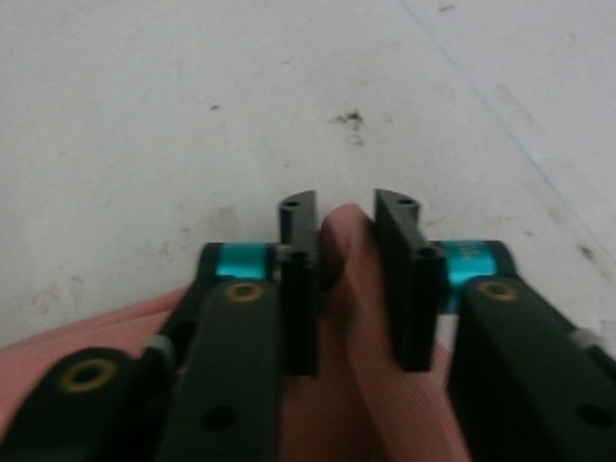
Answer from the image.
The distance between the lens and the pink cloth @ (349, 297) is 9.0 centimeters.
From where the picture was taken, the point at (484, 24) is about 14.5 centimeters away.
In camera coordinates, the point at (599, 258) has a depth of 11.2 centimeters.
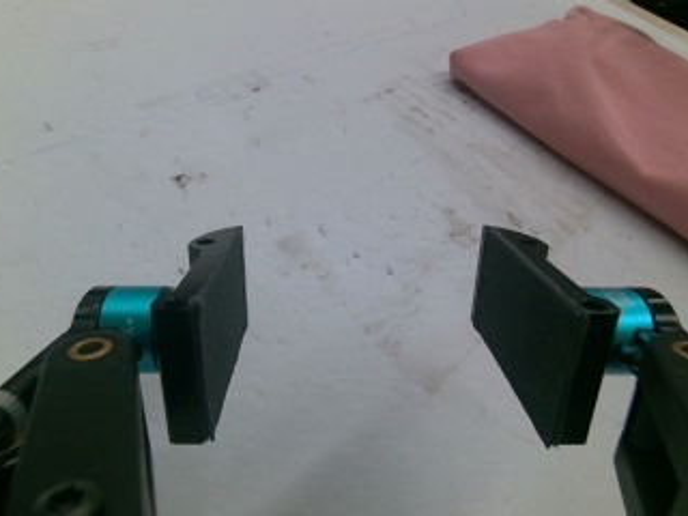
The distance between the lens and the cloth @ (650, 106) is 26.5 centimeters.
From where the picture was taken, the point at (605, 259) is about 21.6 centimeters away.
In camera coordinates, the point at (349, 340) has a depth of 15.4 centimeters.
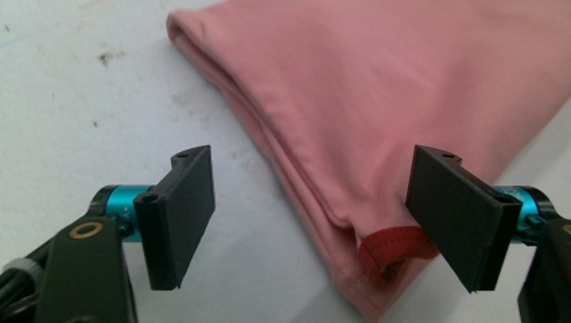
The distance between the lens and the folded layers @ (283, 155) is 11.0 centimeters.
From where the picture was taken, the point at (361, 272) is about 8.9 centimeters away.
In camera coordinates, the point at (76, 158) has a depth of 12.4 centimeters.
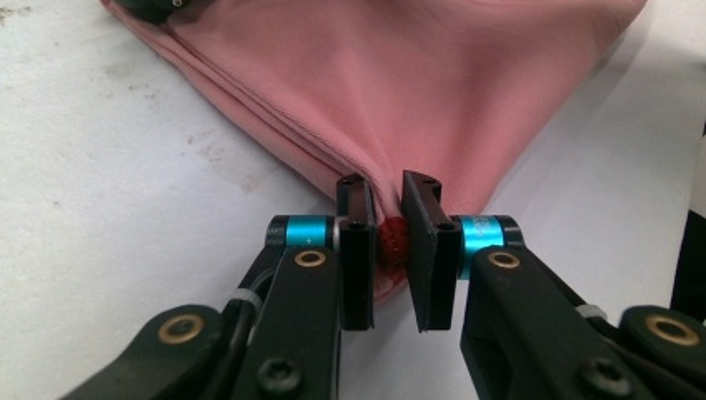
The distance between the lens and the pink cloth @ (400, 82) is 15.3 centimeters.
From where the picture was taken, the point at (576, 134) is about 17.5 centimeters away.
In camera coordinates, the point at (453, 209) has a depth of 11.3 centimeters.
